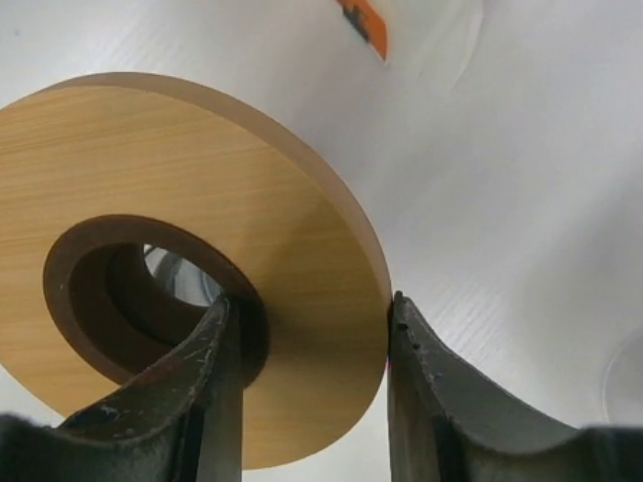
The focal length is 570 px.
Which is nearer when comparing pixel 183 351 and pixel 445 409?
pixel 445 409

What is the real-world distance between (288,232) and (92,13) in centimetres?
30.7

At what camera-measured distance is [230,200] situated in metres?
0.124

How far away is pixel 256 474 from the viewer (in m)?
0.373

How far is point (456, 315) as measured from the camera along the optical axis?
0.354 meters

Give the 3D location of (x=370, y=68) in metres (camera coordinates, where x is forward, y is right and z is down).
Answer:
(0.347, 0.030, -0.107)

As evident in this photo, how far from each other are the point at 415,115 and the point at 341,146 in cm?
4.9

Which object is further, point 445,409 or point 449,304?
point 449,304

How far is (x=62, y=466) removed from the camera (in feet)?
0.137

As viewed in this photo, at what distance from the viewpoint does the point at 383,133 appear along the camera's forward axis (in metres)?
0.349

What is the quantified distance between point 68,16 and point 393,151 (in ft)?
0.738

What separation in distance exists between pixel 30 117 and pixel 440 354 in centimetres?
10.0

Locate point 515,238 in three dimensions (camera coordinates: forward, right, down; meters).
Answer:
(0.347, 0.121, -0.002)

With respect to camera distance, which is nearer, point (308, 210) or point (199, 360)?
point (199, 360)

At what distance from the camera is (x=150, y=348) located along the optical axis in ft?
0.548

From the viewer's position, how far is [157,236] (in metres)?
0.133

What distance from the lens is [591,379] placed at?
0.349 m

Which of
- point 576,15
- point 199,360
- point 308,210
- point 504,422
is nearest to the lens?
point 504,422

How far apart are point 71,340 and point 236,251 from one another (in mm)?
61

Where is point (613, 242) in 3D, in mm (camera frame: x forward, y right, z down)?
(342, 181, 1)

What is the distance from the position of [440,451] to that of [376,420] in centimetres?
30.7

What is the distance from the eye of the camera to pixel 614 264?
34.3 cm

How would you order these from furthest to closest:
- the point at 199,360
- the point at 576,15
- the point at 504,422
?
the point at 576,15 > the point at 199,360 > the point at 504,422
